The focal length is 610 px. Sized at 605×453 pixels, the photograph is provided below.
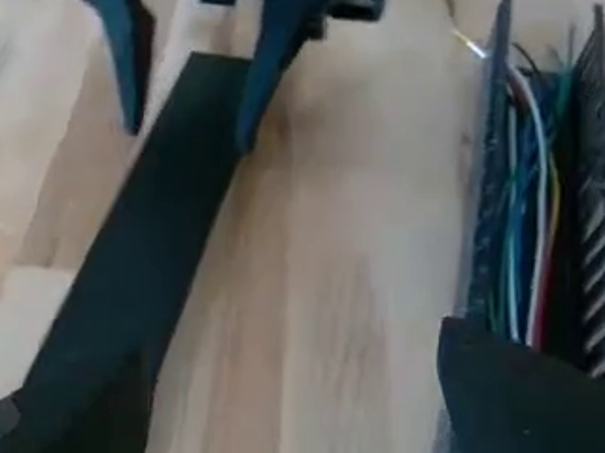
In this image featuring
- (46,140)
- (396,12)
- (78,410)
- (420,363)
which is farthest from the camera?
(396,12)

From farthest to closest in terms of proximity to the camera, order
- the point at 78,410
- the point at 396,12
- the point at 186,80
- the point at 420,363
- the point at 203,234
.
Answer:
the point at 396,12
the point at 186,80
the point at 203,234
the point at 420,363
the point at 78,410

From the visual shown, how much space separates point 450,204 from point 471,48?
0.134 metres

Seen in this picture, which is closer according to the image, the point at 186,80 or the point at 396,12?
the point at 186,80

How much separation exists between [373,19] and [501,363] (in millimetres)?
268

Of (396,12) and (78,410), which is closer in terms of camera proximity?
(78,410)

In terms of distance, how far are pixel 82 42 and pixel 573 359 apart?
339 mm

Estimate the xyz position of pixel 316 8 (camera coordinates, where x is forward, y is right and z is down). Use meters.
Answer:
(0.287, 0.006, -0.101)

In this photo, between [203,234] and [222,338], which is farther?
[203,234]

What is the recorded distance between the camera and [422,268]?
29.1 centimetres

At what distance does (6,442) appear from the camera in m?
0.060

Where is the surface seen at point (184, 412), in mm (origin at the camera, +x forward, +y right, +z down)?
(242, -48, 75)

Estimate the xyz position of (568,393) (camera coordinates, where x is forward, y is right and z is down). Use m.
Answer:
(0.078, 0.032, 0.021)

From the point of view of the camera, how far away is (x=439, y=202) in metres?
0.318

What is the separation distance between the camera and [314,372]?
0.839 feet

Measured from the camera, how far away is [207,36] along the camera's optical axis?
1.314 ft

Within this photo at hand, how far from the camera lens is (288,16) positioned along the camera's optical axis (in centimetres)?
28.7

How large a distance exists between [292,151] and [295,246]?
6.4cm

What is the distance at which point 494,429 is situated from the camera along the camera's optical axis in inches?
3.50

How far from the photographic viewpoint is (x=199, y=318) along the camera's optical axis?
10.60 inches

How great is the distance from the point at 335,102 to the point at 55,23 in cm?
20.5

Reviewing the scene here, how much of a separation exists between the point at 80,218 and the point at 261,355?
120 mm

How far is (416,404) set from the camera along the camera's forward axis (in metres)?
0.249
